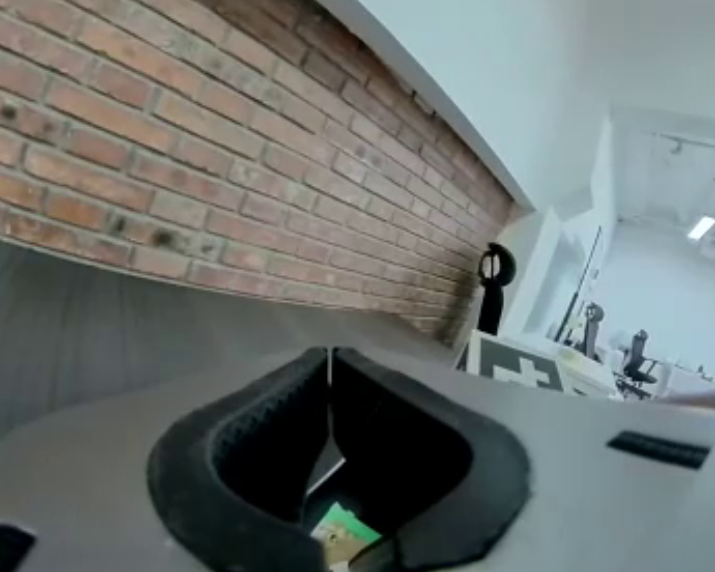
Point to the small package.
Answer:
[340, 539]

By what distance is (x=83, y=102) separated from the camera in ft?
1.120

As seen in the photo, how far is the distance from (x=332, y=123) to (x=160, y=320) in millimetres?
565

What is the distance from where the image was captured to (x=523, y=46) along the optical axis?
86.8 centimetres

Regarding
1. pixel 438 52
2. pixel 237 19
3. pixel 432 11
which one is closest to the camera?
pixel 237 19

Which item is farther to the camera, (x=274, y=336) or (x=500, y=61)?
(x=500, y=61)

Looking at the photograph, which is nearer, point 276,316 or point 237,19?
point 237,19

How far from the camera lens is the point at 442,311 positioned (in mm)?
1485

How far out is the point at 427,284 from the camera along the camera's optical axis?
1.291 metres

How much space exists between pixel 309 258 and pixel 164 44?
593 mm

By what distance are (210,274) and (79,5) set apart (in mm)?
580

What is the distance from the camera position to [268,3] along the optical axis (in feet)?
1.438

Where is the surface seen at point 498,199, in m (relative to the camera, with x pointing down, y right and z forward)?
(-0.398, 0.709, 1.460)

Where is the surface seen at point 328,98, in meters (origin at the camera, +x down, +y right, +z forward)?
(-0.434, -0.064, 0.637)

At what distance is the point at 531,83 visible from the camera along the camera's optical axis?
1000 millimetres

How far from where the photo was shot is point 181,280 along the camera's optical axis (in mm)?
614

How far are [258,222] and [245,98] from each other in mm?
275

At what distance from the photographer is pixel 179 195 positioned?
1.737 ft
